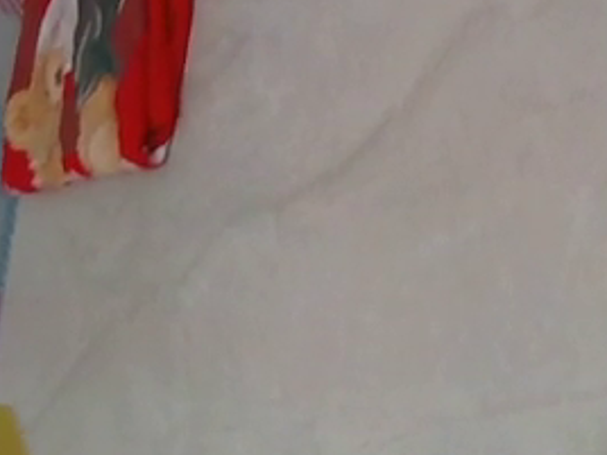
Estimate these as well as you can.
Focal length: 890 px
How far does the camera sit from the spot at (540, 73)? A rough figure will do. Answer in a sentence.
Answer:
From the viewpoint of this photo, the spot at (540, 73) is 38 centimeters away.
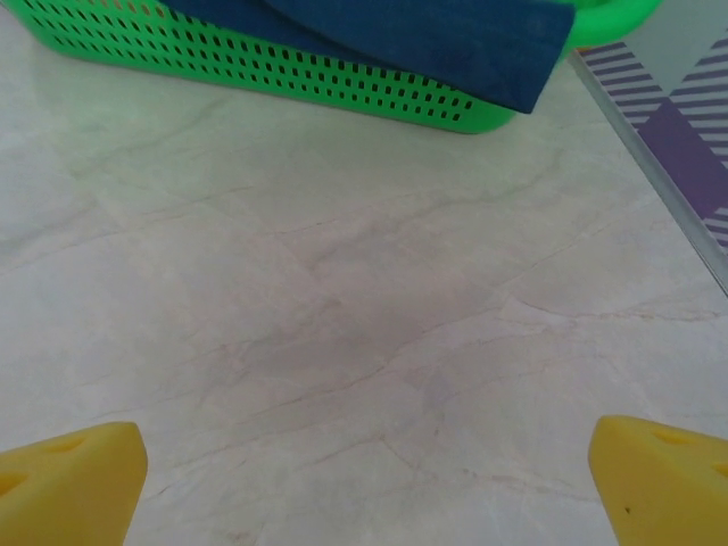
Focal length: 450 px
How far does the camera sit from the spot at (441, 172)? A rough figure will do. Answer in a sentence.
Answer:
From the viewpoint of this photo, the spot at (441, 172) is 26 centimeters away.
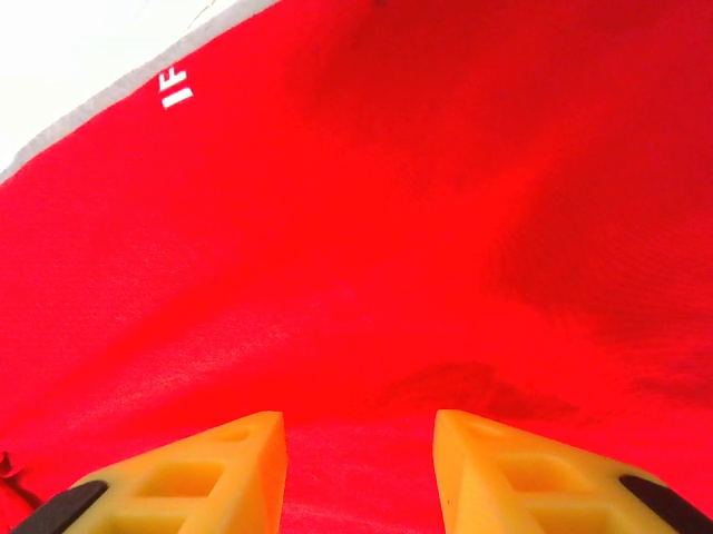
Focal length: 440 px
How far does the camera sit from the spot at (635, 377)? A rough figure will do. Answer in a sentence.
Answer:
From the viewpoint of this photo, the spot at (635, 377) is 10 centimeters away.
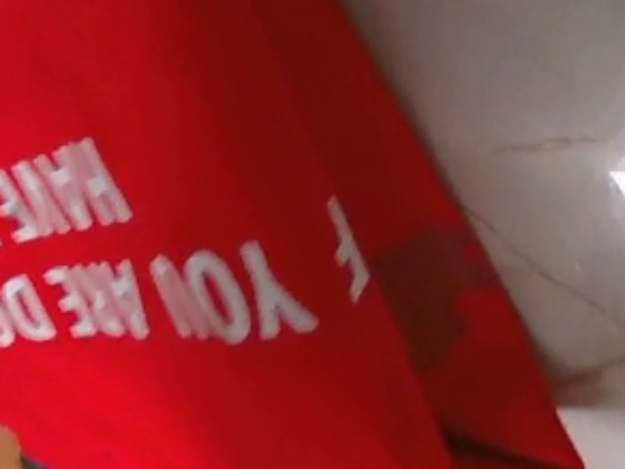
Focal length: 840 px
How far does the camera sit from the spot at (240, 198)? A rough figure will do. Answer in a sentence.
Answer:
From the viewpoint of this photo, the spot at (240, 198) is 8 centimeters away.
